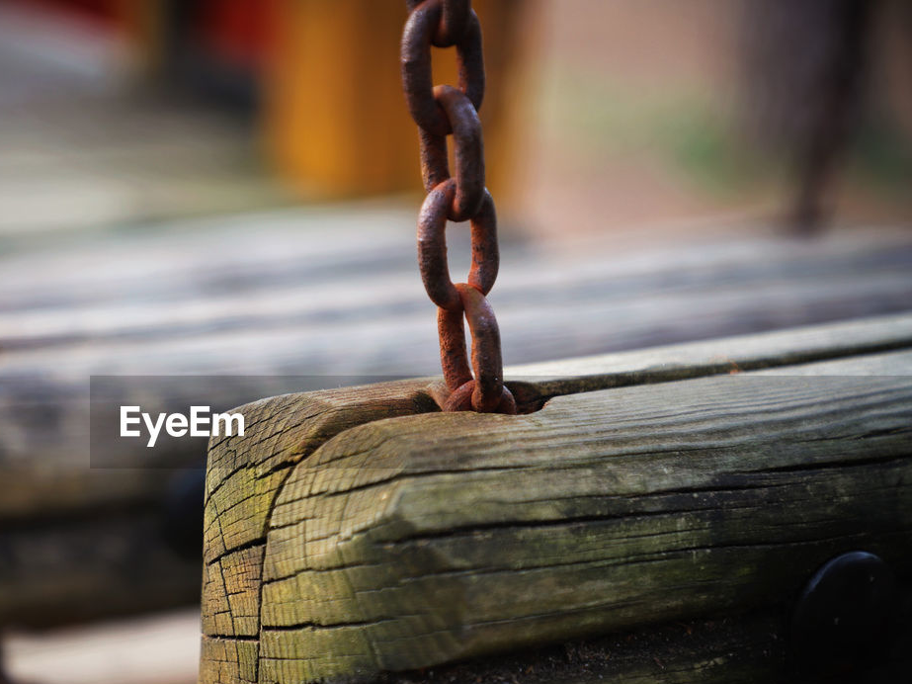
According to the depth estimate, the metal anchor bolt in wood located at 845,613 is 57.6 centimetres from the camera.
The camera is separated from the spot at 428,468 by 54.8 centimetres.
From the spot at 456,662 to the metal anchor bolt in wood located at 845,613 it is 12.1 centimetres.
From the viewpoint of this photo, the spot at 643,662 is 56.2 centimetres away.
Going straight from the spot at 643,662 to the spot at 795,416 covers 9.1 centimetres.
